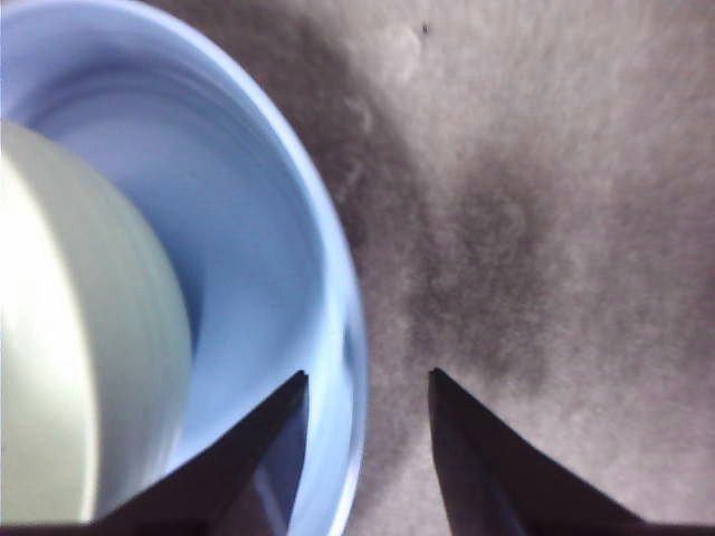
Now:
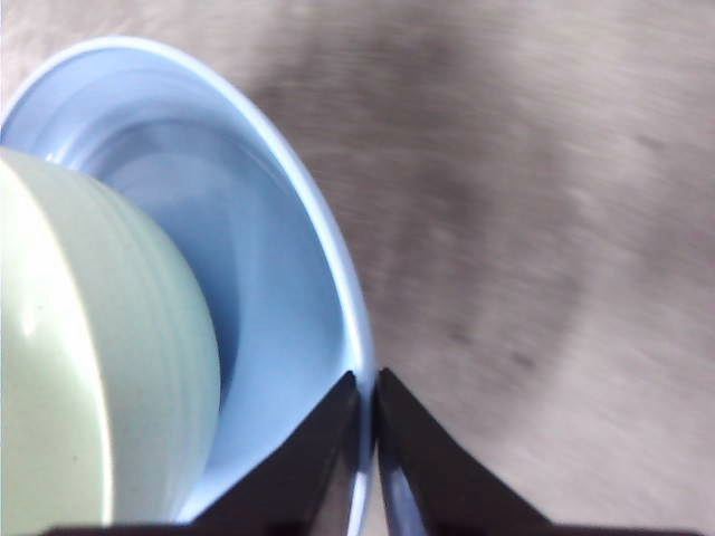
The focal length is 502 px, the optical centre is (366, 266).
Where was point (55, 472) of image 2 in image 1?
out of view
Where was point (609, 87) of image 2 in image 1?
out of view
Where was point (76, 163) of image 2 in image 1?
out of view
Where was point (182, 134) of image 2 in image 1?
out of view
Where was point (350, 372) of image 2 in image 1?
on the gripper
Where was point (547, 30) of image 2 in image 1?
out of view
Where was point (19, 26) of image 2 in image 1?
out of view
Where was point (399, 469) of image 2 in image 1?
on the gripper
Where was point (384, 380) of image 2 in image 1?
on the gripper
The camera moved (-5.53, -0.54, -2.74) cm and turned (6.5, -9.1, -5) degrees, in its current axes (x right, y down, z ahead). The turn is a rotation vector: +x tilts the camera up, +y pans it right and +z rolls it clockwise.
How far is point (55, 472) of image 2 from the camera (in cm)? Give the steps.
Same point in image 1: out of view, so can't triangulate
Depth by eye ≈ 14.4 cm
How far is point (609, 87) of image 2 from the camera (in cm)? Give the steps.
Same point in image 1: out of view, so can't triangulate
Depth by eye ≈ 16.9 cm
